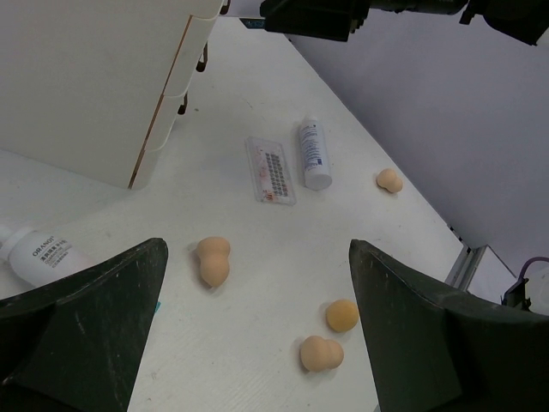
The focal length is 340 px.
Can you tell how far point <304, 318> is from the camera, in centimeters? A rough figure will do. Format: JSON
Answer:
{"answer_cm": 43}
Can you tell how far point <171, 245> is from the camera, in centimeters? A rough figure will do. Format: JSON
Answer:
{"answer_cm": 39}
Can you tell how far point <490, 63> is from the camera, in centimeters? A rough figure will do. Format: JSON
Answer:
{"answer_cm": 64}
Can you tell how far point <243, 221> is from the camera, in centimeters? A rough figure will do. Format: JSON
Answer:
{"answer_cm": 46}
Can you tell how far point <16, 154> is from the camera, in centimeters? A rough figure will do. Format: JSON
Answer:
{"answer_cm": 35}
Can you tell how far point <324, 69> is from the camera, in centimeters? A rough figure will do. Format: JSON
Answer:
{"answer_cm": 84}
